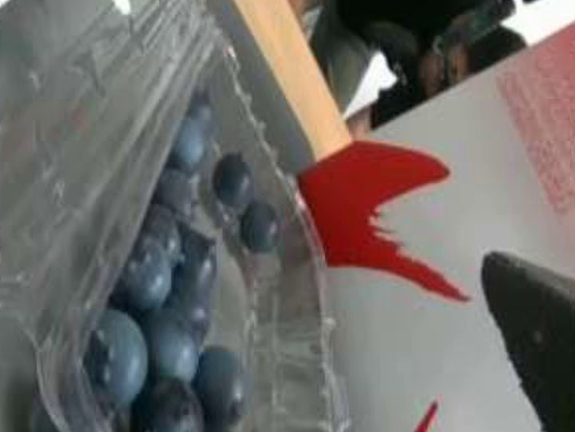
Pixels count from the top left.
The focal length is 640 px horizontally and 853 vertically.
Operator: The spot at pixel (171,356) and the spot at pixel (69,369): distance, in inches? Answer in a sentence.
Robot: The distance from the spot at pixel (171,356) to the spot at pixel (69,369) is 2.0 inches.
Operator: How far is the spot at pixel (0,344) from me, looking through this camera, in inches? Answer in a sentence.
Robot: Relative to the camera, the spot at pixel (0,344) sits at a depth of 5.3 inches.
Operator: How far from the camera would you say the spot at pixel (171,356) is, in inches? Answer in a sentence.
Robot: The distance between the camera and the spot at pixel (171,356) comes out to 6.5 inches.
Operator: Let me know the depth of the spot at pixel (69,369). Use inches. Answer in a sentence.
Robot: The distance between the lens and the spot at pixel (69,369) is 4.6 inches.
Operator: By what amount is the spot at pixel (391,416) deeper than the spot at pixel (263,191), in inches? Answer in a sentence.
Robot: The additional distance from the camera to the spot at pixel (391,416), beyond the spot at pixel (263,191), is 2.9 inches.
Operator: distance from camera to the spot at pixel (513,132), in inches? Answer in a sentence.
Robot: The spot at pixel (513,132) appears at a camera distance of 16.3 inches.
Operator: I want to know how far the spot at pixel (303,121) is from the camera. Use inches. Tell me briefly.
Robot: The depth of the spot at pixel (303,121) is 23.9 inches.
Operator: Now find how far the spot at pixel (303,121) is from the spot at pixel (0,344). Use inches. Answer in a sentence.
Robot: The 3D distance between the spot at pixel (0,344) and the spot at pixel (303,121) comes to 19.1 inches.
